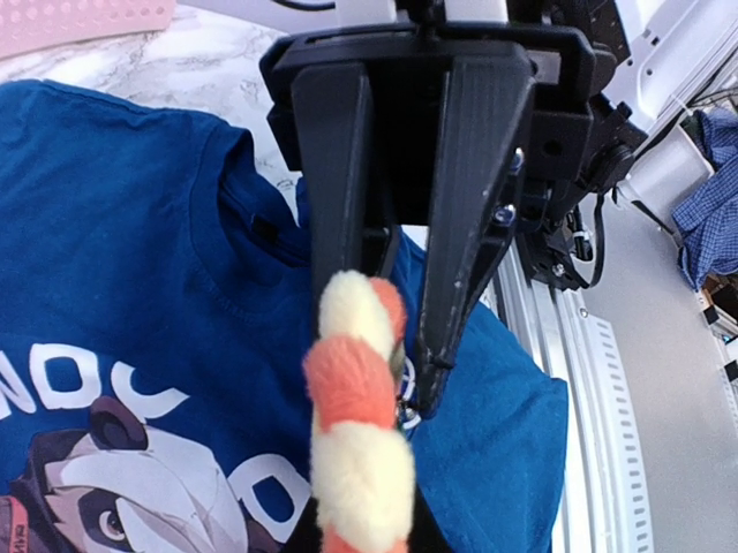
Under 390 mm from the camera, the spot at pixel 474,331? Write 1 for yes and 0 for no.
1

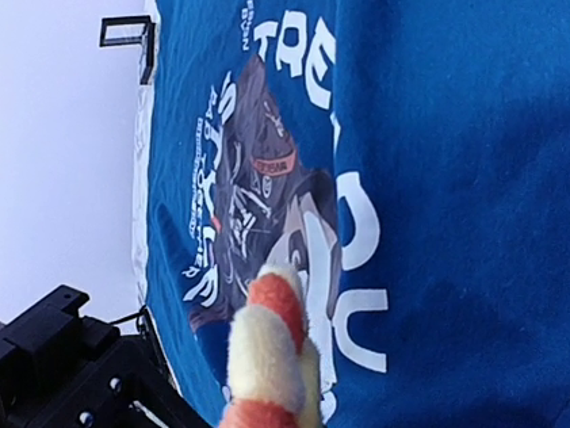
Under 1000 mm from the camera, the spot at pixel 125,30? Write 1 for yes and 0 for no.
1

